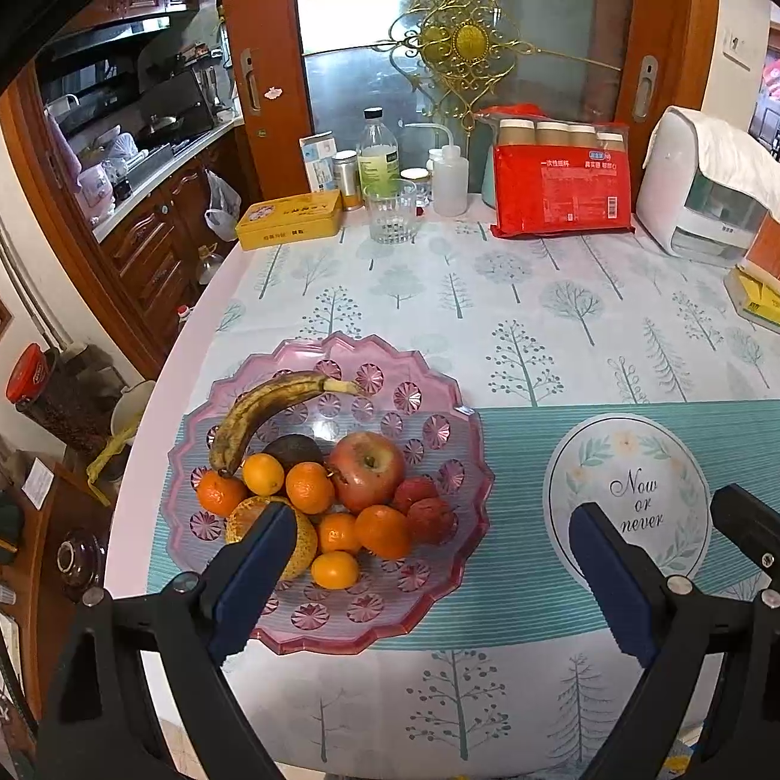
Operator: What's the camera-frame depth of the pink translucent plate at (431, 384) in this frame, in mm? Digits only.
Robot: 317
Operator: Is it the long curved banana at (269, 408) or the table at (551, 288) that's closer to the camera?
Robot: long curved banana
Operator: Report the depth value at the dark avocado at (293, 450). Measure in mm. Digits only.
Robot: 293
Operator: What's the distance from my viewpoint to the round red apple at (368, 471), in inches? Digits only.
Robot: 10.9
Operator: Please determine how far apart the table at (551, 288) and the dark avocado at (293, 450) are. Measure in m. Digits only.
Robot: 0.403
